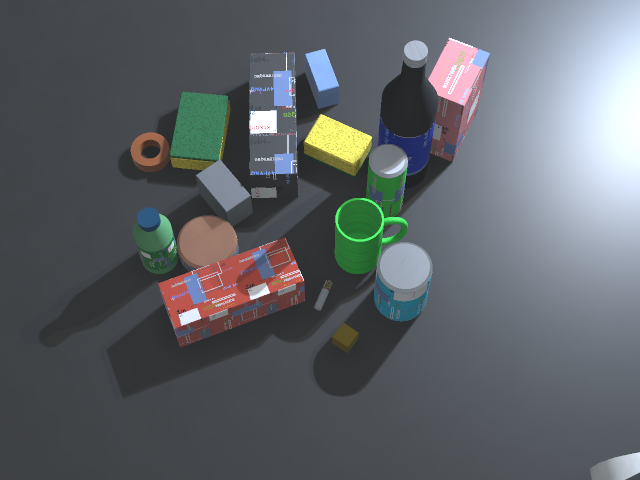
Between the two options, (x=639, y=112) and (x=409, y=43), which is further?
(x=639, y=112)

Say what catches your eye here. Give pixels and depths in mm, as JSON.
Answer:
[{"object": "can", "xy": [402, 281], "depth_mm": 1563}]

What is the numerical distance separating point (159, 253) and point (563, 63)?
0.69m

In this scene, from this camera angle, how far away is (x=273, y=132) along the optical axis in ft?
5.59

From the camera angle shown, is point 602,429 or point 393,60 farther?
point 393,60

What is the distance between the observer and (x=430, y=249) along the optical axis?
170.4cm

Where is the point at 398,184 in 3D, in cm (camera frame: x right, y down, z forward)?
(10.8, -7.6, 163.2)

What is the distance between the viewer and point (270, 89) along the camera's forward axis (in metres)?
1.73

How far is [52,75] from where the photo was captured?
6.004 ft

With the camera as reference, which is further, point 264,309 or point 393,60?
point 393,60

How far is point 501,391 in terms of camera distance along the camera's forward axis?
5.295 ft

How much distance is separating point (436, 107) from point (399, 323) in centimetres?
30.4

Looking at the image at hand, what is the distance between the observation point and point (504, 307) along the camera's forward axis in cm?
166.6

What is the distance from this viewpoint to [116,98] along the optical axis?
181.2cm

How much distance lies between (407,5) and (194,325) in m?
0.64

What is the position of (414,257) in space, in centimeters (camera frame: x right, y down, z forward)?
(12.5, 2.3, 157.8)

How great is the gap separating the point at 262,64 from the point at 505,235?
434mm

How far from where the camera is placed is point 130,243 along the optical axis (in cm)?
170.9
